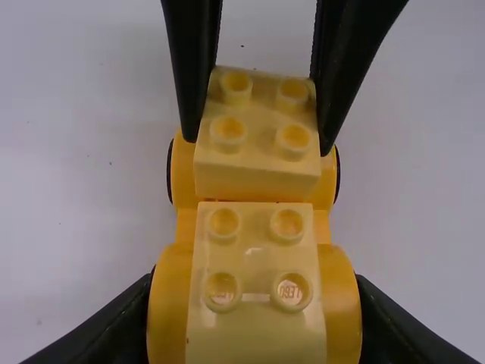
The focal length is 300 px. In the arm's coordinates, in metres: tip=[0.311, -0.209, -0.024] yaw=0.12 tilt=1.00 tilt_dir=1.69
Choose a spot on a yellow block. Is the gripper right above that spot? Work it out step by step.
Yellow block: pixel (256, 155)
Spot straight below the gripper: (250, 292)
Offset right in the picture ≈ 0.001 m
Offset up in the picture ≈ 0.029 m
Picture right, in the arm's axes = (cos(yaw), sin(yaw)) = (cos(0.12), sin(0.12)) = (0.993, 0.120)
Picture up, in the arm's axes = (-sin(yaw), cos(yaw)) = (-0.120, 0.993)
Move = offset right · picture right + offset up · picture up = 0.001 · (0.993, 0.120) + 0.029 · (-0.120, 0.993) = (-0.002, 0.029) m
Target = tip + move = (0.311, -0.209) + (-0.002, 0.029) = (0.309, -0.180) m
Distance to move = √((-0.002)² + 0.029²) = 0.029 m
Lined up (within 0.02 m)? 0.029 ≥ 0.02, so no
